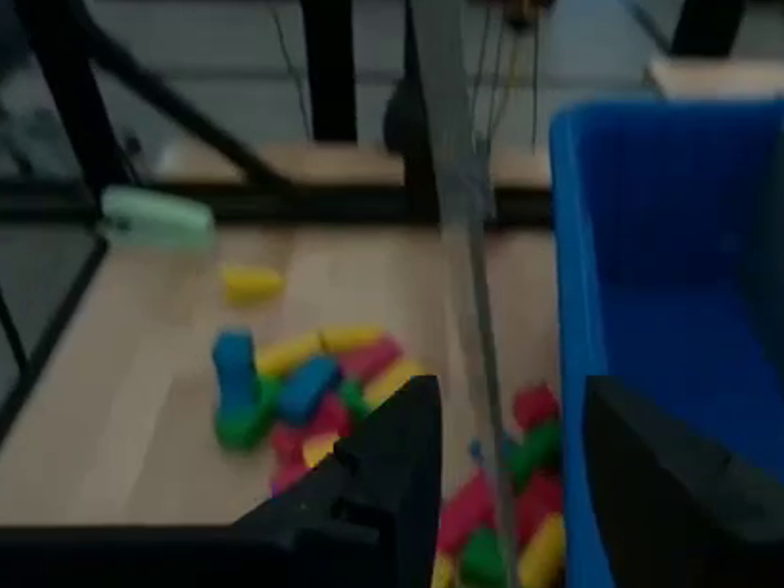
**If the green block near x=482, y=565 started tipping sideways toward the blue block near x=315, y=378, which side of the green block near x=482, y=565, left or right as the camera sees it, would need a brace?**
Left

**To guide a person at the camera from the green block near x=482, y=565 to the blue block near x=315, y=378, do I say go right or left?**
Left

